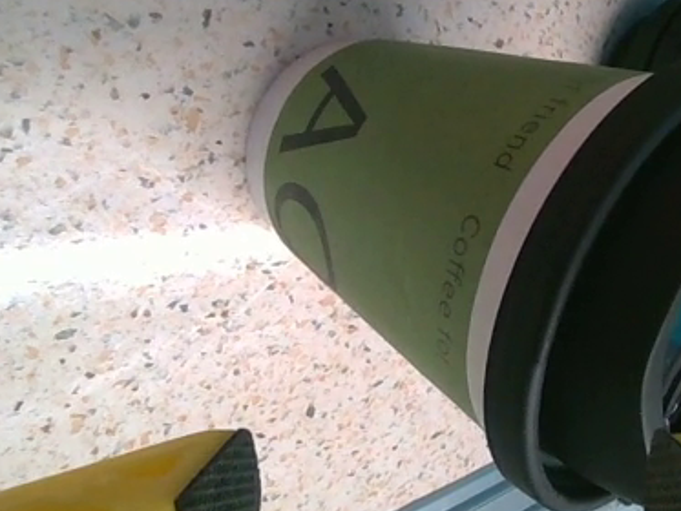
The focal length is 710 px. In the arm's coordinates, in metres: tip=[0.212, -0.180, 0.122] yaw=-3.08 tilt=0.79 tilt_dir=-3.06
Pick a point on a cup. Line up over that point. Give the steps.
Cup: pixel (406, 207)
Spot straight below the gripper: (112, 201)
Offset right in the image: about 0.028 m
Offset up in the image: about 0.014 m
Image right, in the arm's axes = (cos(yaw), sin(yaw)) = (cos(-3.08), sin(-3.08)) = (-0.998, -0.062)
Image up, in the arm's axes = (-sin(yaw), cos(yaw)) = (0.062, -0.998)
Move = offset right * image right + offset up * image up = 0.028 * (-0.998, -0.062) + 0.014 * (0.062, -0.998) = (-0.027, -0.016) m
Target = tip + move = (0.212, -0.180) + (-0.027, -0.016) = (0.185, -0.196) m
Distance to move = sqrt((-0.027)^2 + (-0.016)^2) = 0.031 m
Lined up before moving (within 0.02 m)? 0.031 >= 0.02, so no
